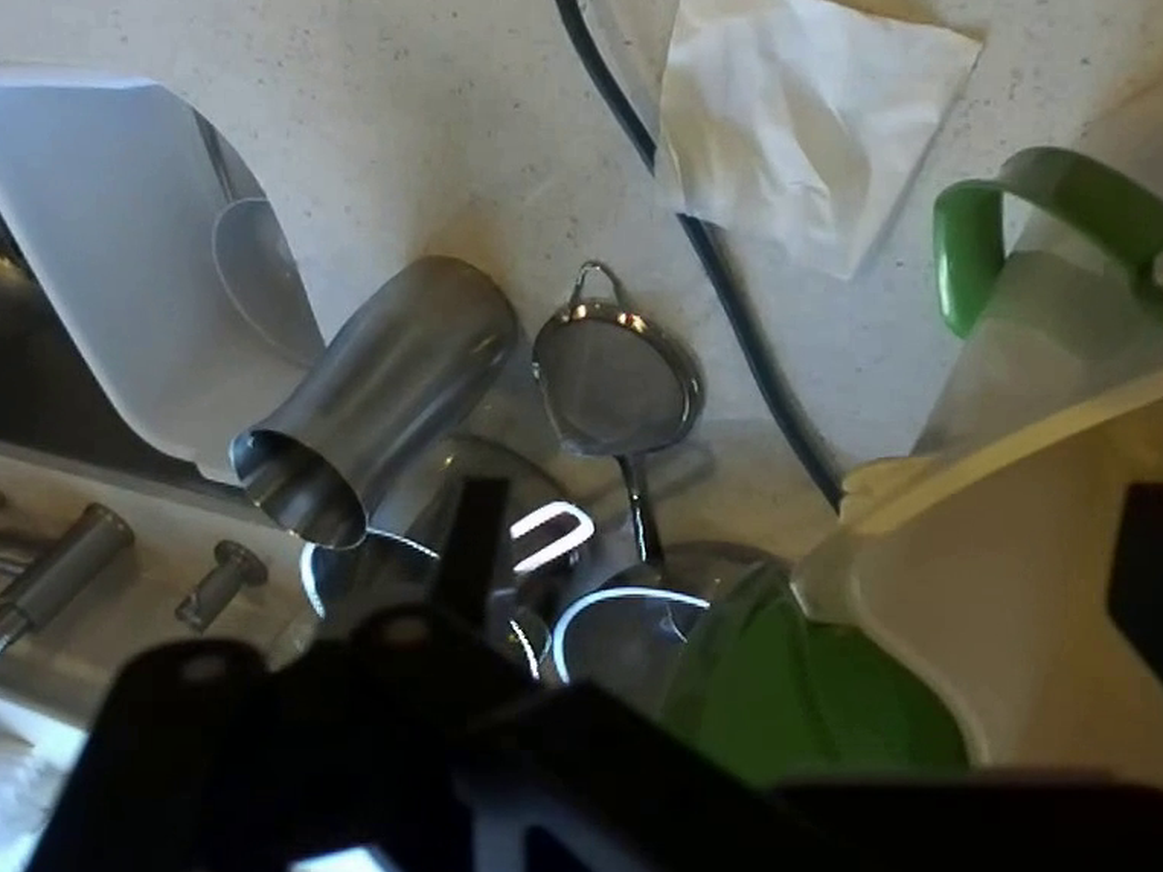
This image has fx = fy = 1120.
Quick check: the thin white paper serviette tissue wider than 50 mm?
yep
